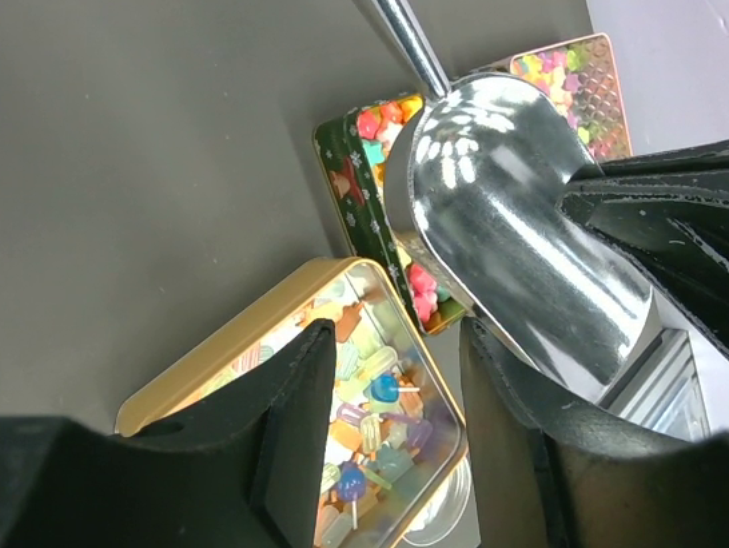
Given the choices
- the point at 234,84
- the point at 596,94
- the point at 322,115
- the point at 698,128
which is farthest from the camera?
the point at 698,128

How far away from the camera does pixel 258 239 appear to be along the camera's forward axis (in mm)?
358

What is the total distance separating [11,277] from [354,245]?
0.214m

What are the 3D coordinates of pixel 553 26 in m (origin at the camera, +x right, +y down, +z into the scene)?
(0.203, -0.266, 0.540)

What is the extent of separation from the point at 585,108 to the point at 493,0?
163 millimetres

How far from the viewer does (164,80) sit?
31.9 centimetres

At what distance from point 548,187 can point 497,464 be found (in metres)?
0.093

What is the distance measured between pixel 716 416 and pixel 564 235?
80.2 cm

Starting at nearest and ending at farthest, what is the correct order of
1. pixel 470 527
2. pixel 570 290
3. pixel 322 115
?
pixel 570 290, pixel 322 115, pixel 470 527

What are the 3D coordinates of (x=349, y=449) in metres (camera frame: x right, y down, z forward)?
(-0.011, 0.132, 0.396)

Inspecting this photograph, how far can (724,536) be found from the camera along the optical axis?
0.032 metres

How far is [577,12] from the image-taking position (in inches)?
22.20

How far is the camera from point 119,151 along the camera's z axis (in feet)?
1.006

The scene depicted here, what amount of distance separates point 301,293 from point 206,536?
27.2 centimetres

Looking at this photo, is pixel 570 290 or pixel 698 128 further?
pixel 698 128

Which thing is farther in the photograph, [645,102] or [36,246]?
[645,102]

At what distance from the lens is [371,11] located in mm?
113

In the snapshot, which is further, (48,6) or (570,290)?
(48,6)

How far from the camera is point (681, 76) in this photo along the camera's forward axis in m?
0.578

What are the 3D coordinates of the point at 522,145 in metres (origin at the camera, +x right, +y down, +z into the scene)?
(0.046, -0.037, 0.148)

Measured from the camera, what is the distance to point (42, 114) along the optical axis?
284mm

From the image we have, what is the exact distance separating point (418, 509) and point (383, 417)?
0.071 m

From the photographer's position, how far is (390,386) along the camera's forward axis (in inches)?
16.20
